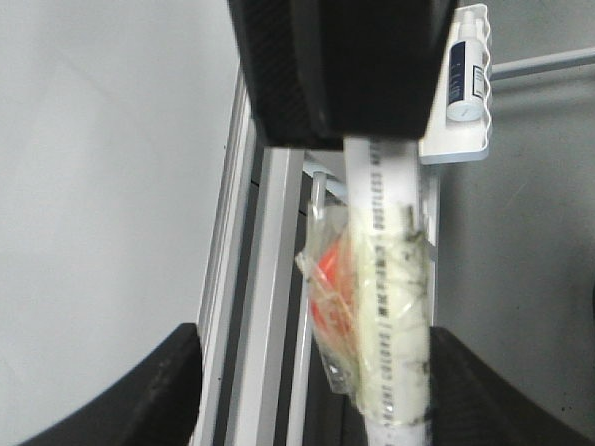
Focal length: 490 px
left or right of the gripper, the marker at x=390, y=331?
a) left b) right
b)
